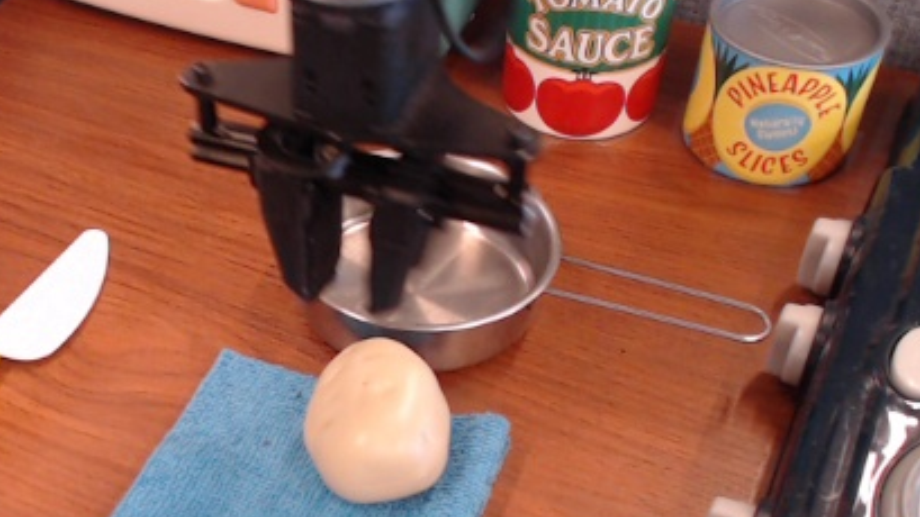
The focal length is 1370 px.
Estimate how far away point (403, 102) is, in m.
0.367
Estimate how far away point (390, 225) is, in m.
0.381
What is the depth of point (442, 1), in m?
0.377
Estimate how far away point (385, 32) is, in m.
0.342
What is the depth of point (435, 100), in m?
0.374
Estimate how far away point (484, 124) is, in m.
0.366
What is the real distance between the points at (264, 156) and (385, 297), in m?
0.056
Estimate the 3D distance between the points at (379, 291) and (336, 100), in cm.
6.4
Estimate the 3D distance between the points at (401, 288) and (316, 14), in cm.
8.8
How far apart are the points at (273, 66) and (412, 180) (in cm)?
5.4
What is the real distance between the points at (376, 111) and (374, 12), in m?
0.033
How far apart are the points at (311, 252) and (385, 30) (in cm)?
8.6
